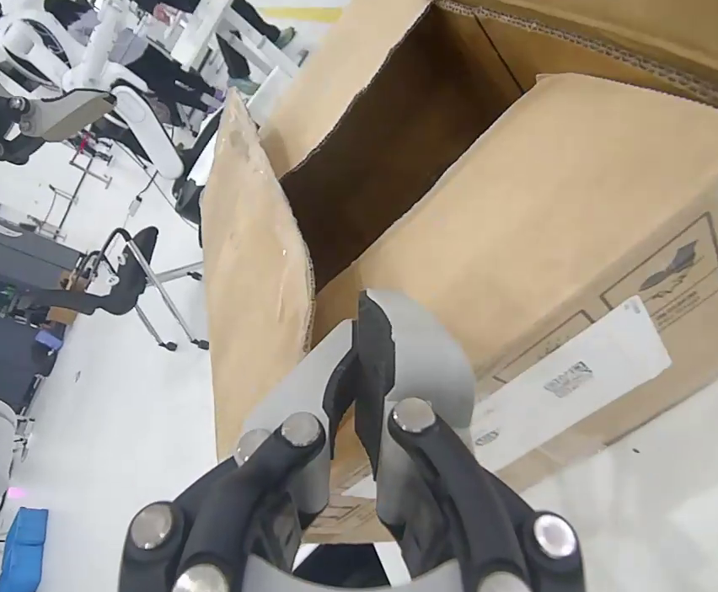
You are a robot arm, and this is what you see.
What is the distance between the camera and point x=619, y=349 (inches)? Approx. 5.2 in
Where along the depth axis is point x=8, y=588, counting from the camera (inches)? Approx. 100.4 in
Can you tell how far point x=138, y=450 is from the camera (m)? Approx. 2.273 m
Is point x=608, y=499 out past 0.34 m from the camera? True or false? False
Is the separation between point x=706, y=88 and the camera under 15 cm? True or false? True
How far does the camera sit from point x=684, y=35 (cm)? Approx. 10.0 cm
